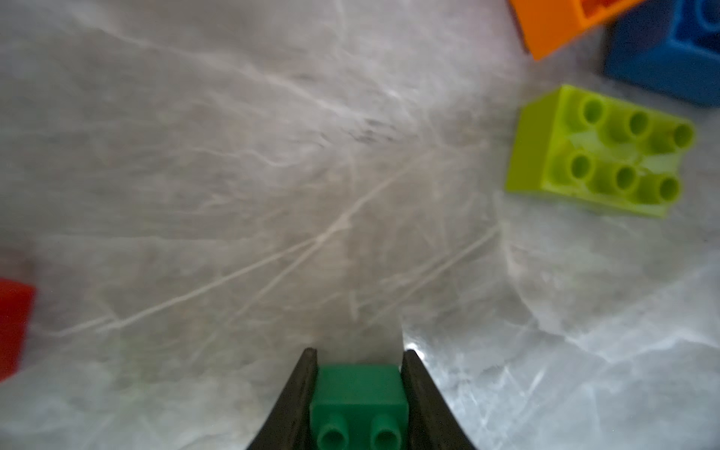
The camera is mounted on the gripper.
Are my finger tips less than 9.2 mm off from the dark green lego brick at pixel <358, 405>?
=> No.
